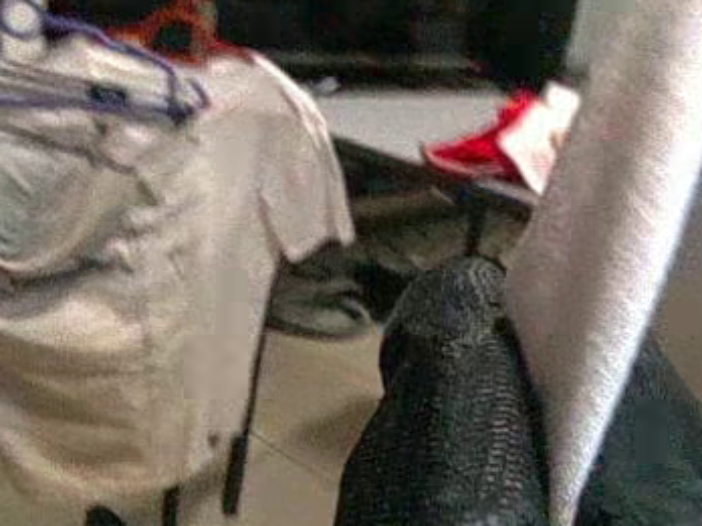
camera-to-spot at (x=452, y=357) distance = 0.066m
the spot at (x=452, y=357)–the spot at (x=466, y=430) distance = 0.008m
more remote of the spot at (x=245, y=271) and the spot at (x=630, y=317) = The spot at (x=245, y=271)
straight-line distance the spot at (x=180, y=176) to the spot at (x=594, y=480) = 0.813m
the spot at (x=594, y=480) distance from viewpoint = 0.059m
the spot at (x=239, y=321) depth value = 1.047m
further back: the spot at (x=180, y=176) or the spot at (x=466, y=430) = The spot at (x=180, y=176)
